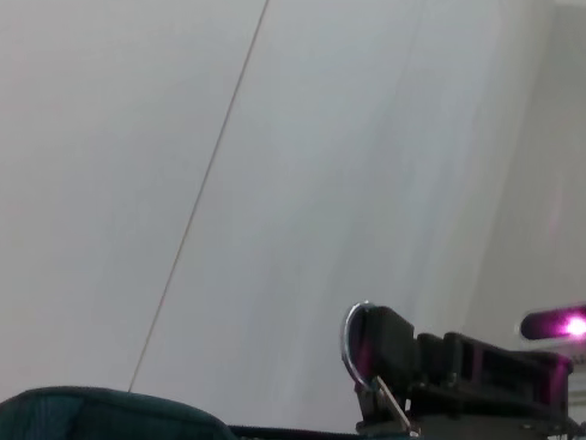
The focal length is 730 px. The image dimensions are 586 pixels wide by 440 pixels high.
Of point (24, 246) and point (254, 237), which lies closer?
point (24, 246)

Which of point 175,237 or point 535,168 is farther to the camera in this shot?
point 535,168

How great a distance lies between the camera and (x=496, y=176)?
147.6cm

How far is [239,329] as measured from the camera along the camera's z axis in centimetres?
74.3

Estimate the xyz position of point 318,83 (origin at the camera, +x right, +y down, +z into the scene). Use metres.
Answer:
(0.027, -0.146, 0.784)

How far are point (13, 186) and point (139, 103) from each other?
0.405ft

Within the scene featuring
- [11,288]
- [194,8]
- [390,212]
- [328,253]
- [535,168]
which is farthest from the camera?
[535,168]

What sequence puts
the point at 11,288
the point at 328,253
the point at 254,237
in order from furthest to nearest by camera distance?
1. the point at 328,253
2. the point at 254,237
3. the point at 11,288

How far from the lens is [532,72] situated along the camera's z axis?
1.55m

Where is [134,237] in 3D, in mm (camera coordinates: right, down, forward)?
(-125, 14, 583)

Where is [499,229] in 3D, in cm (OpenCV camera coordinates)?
(44.1, 2.1, 155.4)

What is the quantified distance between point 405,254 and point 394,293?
0.202 feet

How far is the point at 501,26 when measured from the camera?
1.31 meters

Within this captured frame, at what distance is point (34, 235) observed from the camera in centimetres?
49.9

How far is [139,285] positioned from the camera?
59.9cm

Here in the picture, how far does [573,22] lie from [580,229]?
0.48 meters

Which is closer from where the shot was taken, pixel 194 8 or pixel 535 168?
pixel 194 8

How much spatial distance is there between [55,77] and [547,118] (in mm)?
1313

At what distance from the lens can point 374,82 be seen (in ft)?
2.96

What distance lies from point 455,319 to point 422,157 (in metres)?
0.47

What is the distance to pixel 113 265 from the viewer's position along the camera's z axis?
1.867 feet

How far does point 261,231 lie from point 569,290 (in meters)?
0.96

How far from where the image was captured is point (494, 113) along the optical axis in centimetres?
137.7
